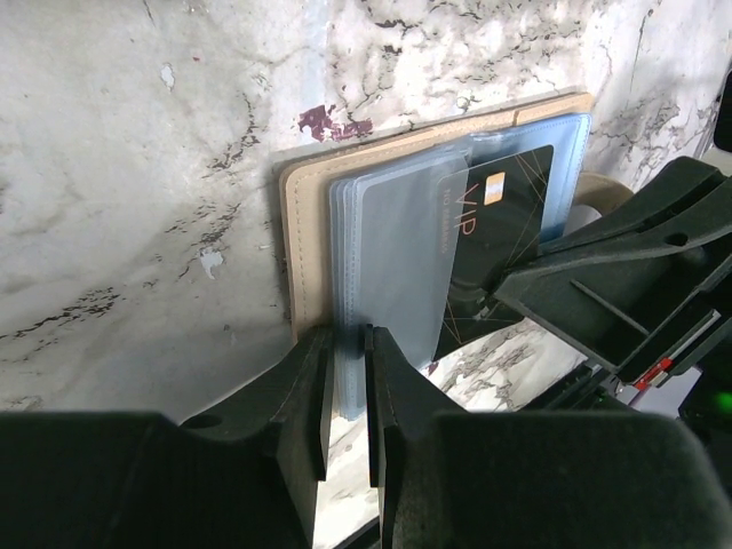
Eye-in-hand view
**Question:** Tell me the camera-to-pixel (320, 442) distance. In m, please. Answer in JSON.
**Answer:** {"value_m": 0.128}

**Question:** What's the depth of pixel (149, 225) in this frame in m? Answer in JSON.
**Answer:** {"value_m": 0.103}

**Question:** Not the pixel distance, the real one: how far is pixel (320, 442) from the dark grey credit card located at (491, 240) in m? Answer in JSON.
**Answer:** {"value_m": 0.097}

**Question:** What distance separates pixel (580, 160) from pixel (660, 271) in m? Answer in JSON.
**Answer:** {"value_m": 0.063}

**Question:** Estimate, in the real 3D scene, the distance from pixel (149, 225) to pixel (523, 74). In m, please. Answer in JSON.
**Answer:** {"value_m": 0.145}

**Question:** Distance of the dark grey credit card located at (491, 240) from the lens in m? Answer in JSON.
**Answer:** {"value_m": 0.172}

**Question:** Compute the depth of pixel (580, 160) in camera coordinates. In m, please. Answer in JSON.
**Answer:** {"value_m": 0.198}

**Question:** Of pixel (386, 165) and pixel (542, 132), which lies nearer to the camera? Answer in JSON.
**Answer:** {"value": "pixel (386, 165)"}

